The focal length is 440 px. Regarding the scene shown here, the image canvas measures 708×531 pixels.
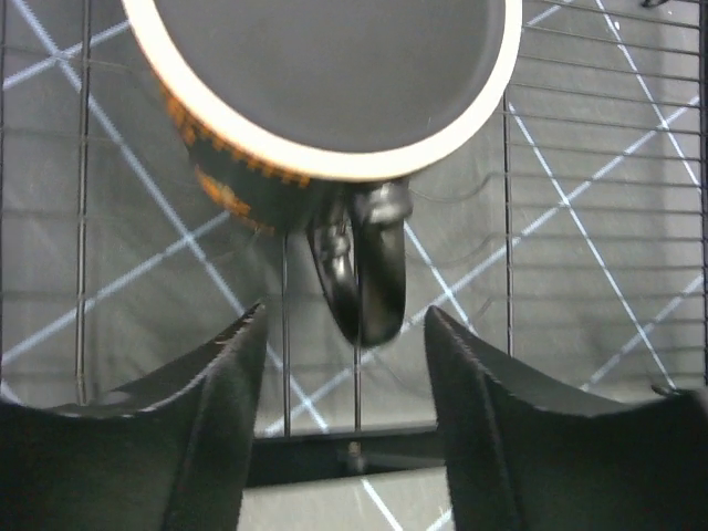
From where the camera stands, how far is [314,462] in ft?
0.605

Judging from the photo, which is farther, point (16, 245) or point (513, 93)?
point (513, 93)

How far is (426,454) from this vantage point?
0.640 ft

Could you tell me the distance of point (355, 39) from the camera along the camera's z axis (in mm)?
113

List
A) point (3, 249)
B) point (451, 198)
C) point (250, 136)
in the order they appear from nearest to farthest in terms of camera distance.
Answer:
point (250, 136), point (3, 249), point (451, 198)

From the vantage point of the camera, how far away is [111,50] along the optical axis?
21.8 centimetres

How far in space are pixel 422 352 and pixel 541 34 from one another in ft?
0.722

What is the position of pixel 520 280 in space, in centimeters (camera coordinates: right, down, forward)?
(10.4, 0.8, 27.3)

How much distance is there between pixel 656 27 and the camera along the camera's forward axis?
30.3 centimetres

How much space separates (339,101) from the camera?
11.0 cm

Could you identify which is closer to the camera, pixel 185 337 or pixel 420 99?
pixel 420 99

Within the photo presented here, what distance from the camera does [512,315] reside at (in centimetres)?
27.1

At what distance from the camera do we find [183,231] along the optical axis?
0.736ft

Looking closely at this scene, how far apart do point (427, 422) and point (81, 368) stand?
0.613 feet

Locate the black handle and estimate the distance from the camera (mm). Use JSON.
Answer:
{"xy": [365, 278], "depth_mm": 133}

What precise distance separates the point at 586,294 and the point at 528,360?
0.201ft

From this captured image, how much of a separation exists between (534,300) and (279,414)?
17.1 cm

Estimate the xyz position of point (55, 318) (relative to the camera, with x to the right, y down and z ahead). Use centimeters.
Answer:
(-14.5, 2.4, 20.8)
